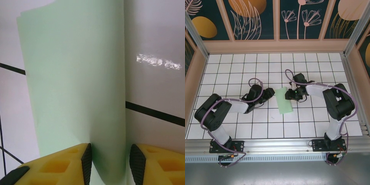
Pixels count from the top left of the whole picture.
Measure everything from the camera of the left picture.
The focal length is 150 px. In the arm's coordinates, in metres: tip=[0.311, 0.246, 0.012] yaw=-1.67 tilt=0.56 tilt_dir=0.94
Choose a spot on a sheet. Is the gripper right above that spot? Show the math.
Sheet: pixel (76, 84)
Where the gripper would land: (114, 149)
Gap right in the image ≈ -0.027 m
Gap up in the image ≈ 0.040 m
Image right, in the arm's axes = (cos(yaw), sin(yaw)) = (cos(-1.67), sin(-1.67)) = (-0.099, -0.995)
Image up, in the arm's axes = (-sin(yaw), cos(yaw)) = (0.995, -0.099)
Move = gap right · image right + gap up · image up = -0.027 · (-0.099, -0.995) + 0.040 · (0.995, -0.099) = (0.042, 0.023) m
Target = tip + move = (0.311, 0.246) + (0.042, 0.023) = (0.353, 0.269) m
Length of the move = √(0.042² + 0.023²) = 0.048 m
Lined up (within 0.02 m)? 0.048 ≥ 0.02, so no
